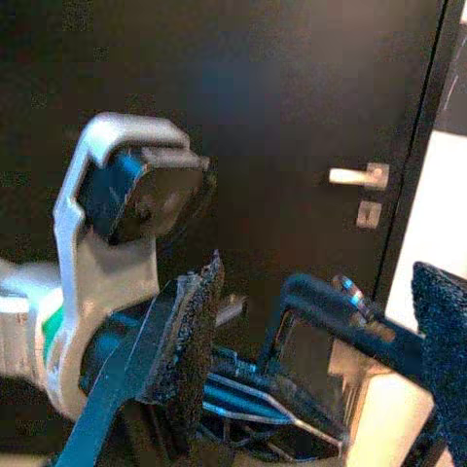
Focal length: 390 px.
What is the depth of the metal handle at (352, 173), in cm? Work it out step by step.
Actual size ≈ 12.7 cm
Opposite edges: (330, 171), (387, 177)
Size in pixels = √((387 - 330)² + (177 - 171)²) = 57 px
Distance from the camera = focal length × actual size / size in pixels = 390 × 12.7 / 57 = 86.9 cm
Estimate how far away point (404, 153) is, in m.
0.86
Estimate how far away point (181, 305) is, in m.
0.09
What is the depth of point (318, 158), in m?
0.86
